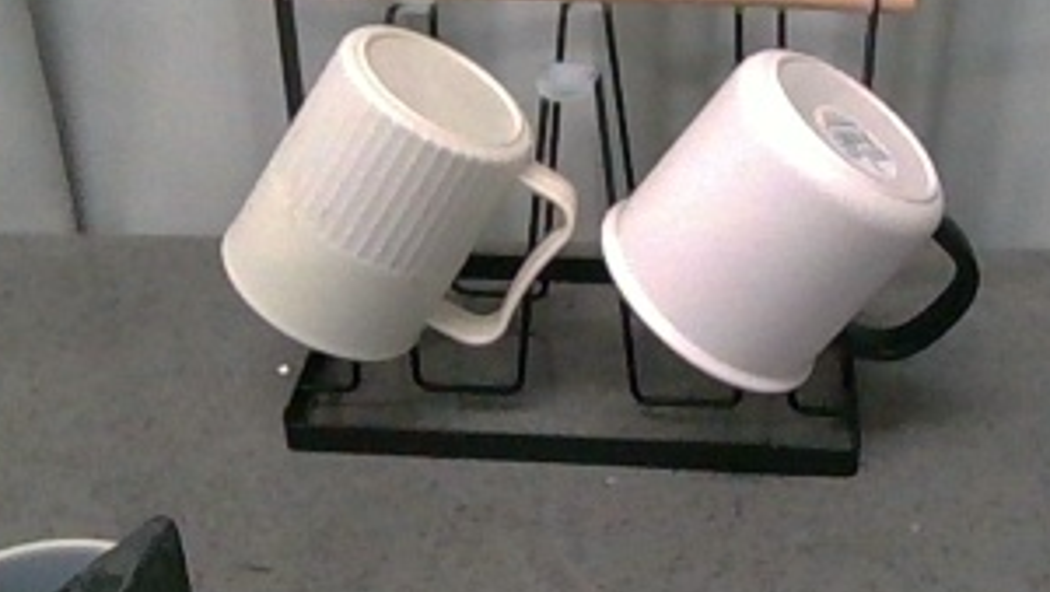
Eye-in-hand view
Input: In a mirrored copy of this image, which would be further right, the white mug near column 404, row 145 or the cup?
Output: the white mug
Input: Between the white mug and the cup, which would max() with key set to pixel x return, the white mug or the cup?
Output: the cup
